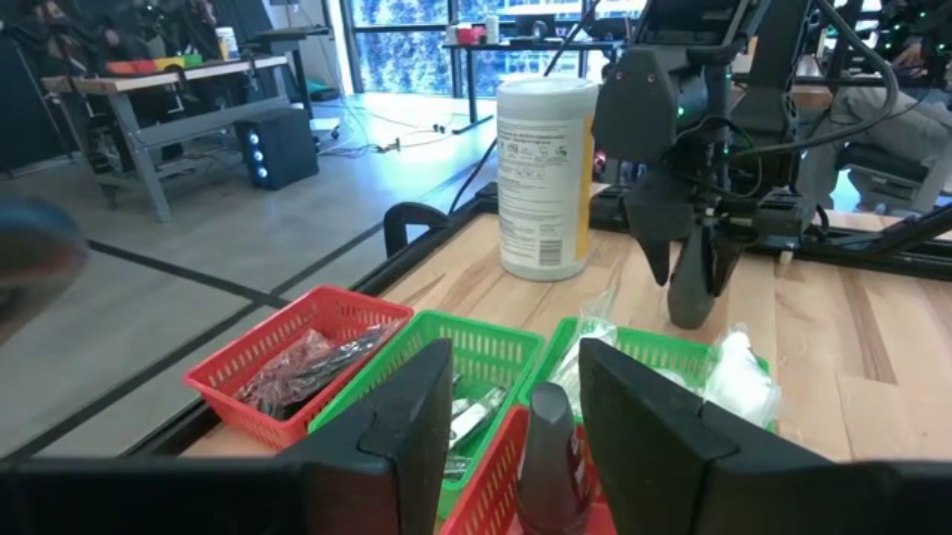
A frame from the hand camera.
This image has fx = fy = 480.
Question: depth relative to the camera, the dark bottle vs the green tray @ 497,351: farther or closer?
A: farther B: closer
Answer: B

Question: In the image, going from the green tray @ 497,351 to the dark bottle, is the direction up or down?
A: up B: down
Answer: B

Question: Toward which side edge of the image should the dark bottle be moved to line up with the gripper?
A: left B: right
Answer: A

